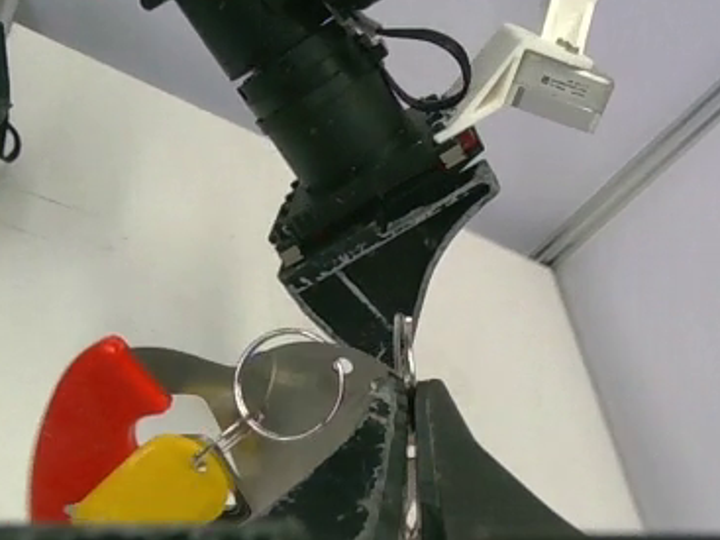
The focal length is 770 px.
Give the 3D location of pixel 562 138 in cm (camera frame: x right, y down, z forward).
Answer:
(25.6, -16.6, 95.6)

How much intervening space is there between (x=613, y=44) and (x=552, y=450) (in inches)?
18.21

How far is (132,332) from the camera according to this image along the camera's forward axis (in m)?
0.57

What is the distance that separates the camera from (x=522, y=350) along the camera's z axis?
0.87 metres

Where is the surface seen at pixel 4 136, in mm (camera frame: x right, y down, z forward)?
(-271, -101, 610)

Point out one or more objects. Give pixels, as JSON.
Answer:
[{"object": "red crescent", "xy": [85, 419]}]

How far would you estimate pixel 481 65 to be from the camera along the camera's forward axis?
1.051 feet

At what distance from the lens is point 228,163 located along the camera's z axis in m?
0.77

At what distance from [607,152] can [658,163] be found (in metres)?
0.07

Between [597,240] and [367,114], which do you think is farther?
[597,240]

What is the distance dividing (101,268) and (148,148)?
163 millimetres

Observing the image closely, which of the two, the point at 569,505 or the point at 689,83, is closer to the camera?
the point at 569,505

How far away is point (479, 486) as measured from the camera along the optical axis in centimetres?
9.0

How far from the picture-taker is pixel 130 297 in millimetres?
595

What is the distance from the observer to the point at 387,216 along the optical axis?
31.6 centimetres

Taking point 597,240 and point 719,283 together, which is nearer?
point 719,283

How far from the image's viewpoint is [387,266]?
329 mm

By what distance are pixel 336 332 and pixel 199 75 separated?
57.7 cm
